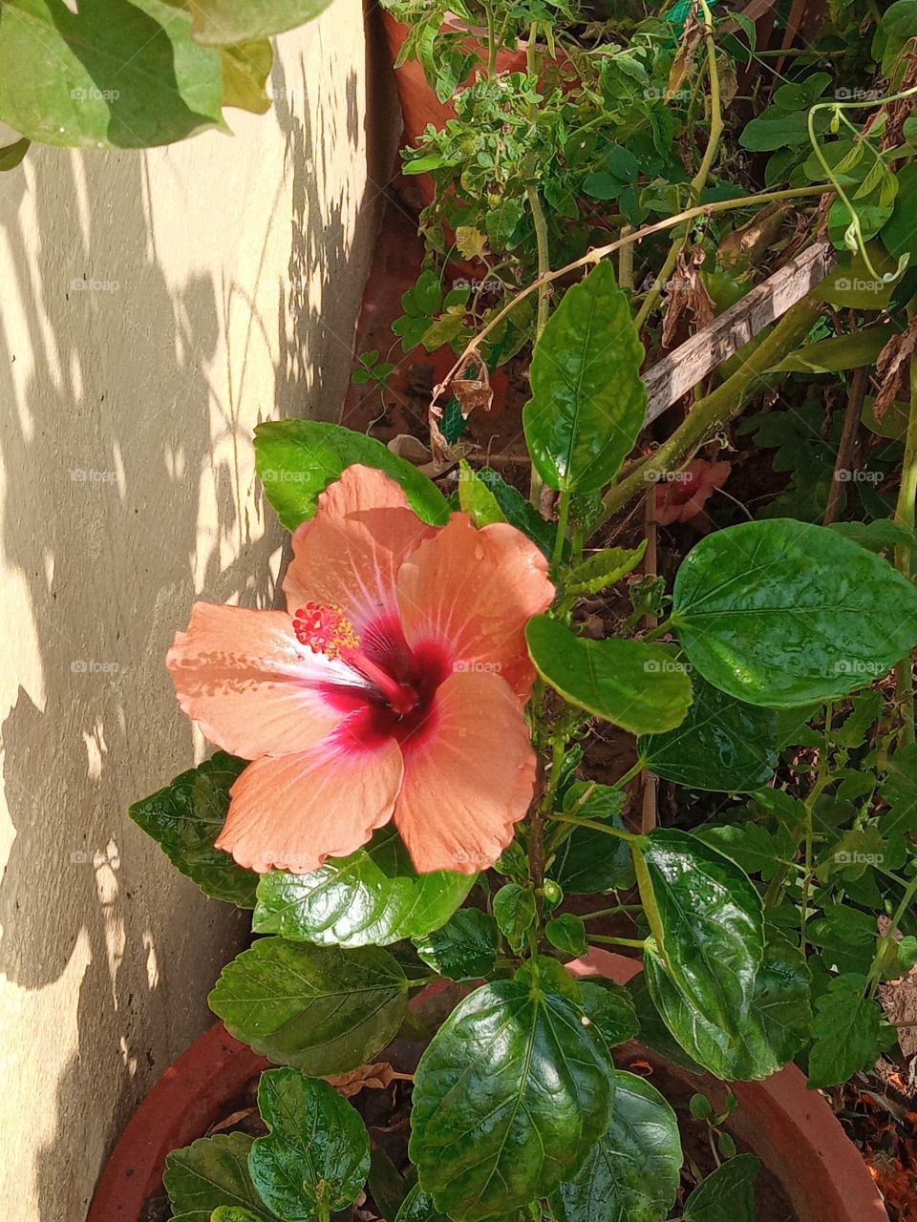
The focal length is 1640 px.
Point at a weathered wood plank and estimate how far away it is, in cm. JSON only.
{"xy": [736, 327], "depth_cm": 65.7}
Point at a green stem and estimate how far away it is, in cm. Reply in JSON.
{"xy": [718, 405], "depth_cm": 71.2}
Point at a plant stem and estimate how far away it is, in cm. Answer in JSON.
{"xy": [618, 245], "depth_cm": 65.7}
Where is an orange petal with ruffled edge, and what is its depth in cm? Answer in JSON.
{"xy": [466, 777], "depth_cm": 49.2}
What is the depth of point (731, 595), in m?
0.52
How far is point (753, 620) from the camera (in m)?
0.51
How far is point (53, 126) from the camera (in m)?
0.41
